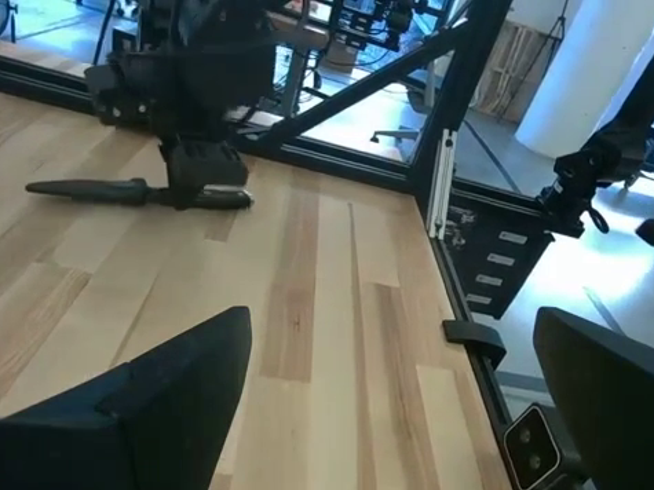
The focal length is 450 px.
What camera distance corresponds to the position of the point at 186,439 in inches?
2.97

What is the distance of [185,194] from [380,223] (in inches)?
9.12

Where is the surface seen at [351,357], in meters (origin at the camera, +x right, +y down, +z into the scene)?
(0.020, 0.090, 0.355)

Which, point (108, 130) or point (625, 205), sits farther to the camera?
point (625, 205)

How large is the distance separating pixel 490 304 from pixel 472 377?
40.5 cm

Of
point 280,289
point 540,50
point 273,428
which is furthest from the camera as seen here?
point 540,50

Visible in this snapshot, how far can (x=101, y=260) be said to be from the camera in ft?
1.239

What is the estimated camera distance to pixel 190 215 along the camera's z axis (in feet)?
1.522

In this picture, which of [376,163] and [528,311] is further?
[528,311]

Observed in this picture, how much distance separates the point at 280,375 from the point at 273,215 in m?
0.223

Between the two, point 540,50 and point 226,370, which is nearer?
point 226,370

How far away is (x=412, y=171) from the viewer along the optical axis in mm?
632

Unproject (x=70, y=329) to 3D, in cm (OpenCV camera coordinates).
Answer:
(-17.3, 5.8, 31.4)

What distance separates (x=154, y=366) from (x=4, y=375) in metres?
0.266

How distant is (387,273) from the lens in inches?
18.34

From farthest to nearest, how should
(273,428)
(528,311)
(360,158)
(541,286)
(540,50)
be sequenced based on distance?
(540,50) > (541,286) > (528,311) > (360,158) > (273,428)

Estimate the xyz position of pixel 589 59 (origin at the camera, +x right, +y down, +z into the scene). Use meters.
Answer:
(2.082, -1.467, 3.369)

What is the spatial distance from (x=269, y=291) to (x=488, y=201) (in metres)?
0.405

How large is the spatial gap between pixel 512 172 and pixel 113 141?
340.7 centimetres

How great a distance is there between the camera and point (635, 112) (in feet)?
1.773

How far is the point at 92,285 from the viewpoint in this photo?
352 millimetres

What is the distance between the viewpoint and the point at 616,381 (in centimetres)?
7.4

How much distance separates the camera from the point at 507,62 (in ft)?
14.820
